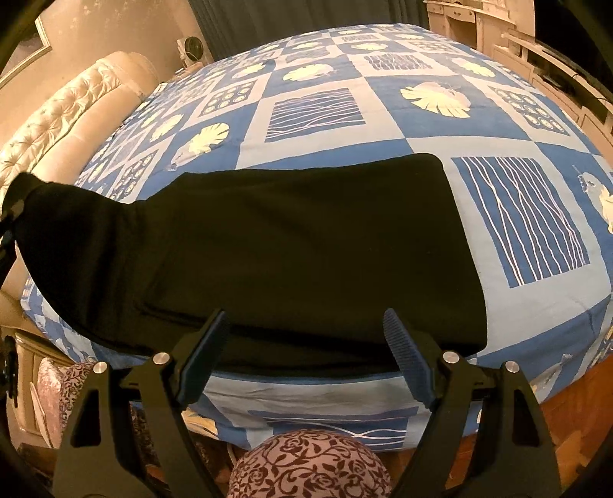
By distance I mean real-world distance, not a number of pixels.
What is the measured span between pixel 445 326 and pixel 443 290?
0.084 feet

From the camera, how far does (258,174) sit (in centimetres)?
24.3

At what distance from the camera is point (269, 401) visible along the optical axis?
0.163 metres

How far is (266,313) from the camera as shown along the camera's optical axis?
0.527 ft

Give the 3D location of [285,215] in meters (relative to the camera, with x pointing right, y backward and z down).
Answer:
(-0.019, -0.199, -0.028)

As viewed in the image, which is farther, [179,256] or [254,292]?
[179,256]

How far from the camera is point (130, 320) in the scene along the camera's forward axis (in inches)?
7.60

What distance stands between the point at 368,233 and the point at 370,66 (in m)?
0.505

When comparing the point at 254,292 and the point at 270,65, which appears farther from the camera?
the point at 270,65

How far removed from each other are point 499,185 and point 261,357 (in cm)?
28.3

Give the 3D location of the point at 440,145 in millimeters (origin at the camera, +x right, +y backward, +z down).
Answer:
(163, -235, -125)

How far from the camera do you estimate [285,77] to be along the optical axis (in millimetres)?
489

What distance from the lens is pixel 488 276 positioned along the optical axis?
15.1cm

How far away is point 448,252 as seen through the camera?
0.470 ft

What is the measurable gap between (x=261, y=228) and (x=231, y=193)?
0.201 feet

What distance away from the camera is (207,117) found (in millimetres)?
467

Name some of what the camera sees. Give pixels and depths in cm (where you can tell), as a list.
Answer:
- tufted cream headboard (64, 118)
- bed (317, 394): 15.1 cm
- black pants (290, 252): 18.2 cm
- blue-and-white patterned bedspread (329, 111): 32.8 cm
- rose-patterned fabric (310, 465)
